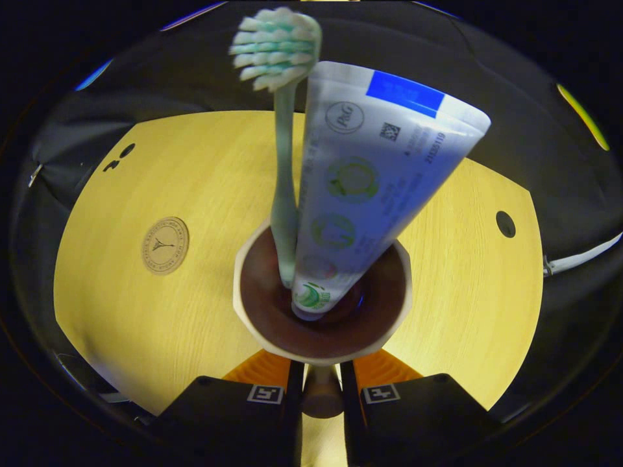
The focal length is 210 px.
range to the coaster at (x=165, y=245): 26.0 centimetres
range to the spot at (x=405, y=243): 26.0 centimetres
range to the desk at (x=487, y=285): 23.1 centimetres
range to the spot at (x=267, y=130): 34.3 centimetres
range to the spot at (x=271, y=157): 31.5 centimetres
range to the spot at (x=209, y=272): 24.8 centimetres
